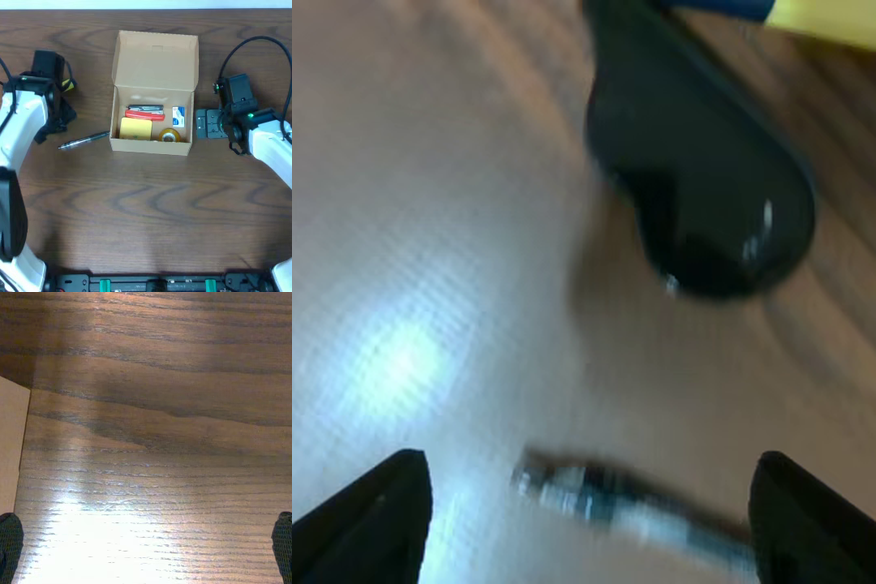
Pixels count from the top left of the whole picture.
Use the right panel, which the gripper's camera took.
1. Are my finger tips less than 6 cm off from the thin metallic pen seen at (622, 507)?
no
